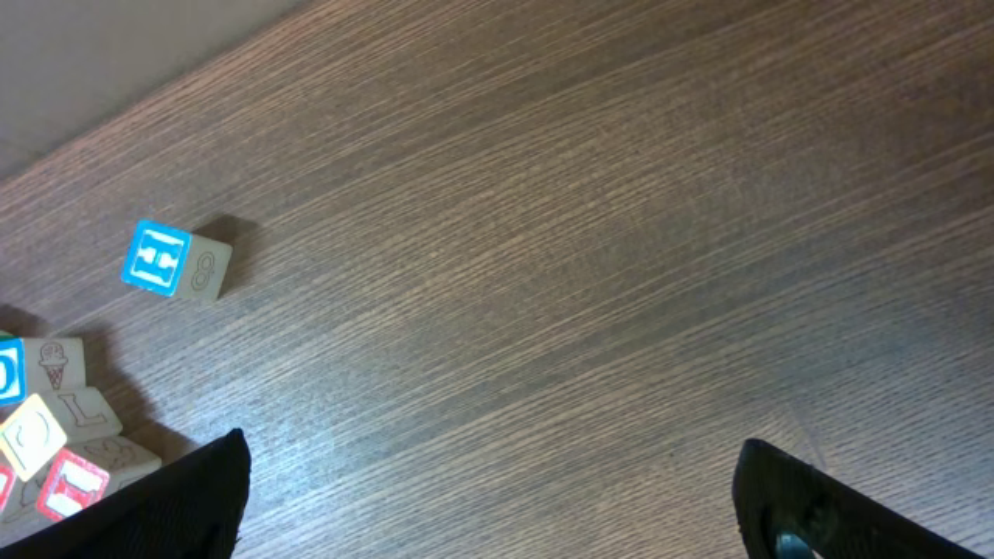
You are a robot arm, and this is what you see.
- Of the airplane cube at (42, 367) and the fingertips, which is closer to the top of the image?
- The airplane cube at (42, 367).
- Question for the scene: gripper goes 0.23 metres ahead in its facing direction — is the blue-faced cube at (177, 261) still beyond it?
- No.
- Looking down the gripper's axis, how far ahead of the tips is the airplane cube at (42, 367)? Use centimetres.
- 12.8 centimetres.
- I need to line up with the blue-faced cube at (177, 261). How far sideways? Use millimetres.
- Left: 144 millimetres.
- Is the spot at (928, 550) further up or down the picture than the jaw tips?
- Down.
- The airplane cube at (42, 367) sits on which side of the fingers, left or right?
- Left.
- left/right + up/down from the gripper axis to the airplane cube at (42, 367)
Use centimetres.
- Left: 21.8 centimetres and down: 6.8 centimetres.
